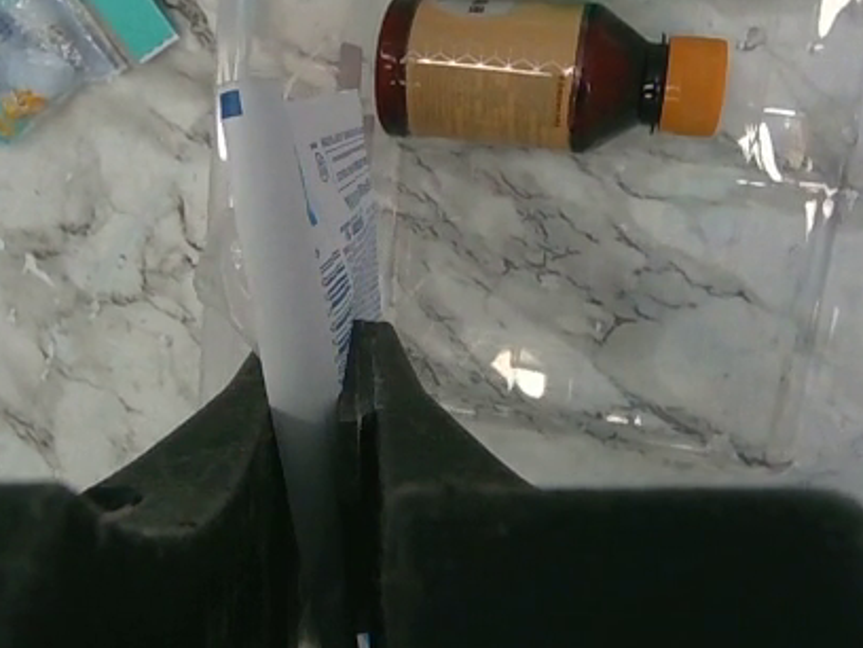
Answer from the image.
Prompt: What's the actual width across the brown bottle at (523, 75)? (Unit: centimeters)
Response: 4.0 centimeters.

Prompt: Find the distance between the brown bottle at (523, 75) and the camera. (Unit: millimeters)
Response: 234 millimeters.

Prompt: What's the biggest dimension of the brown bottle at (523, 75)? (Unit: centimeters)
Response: 9.8 centimeters.

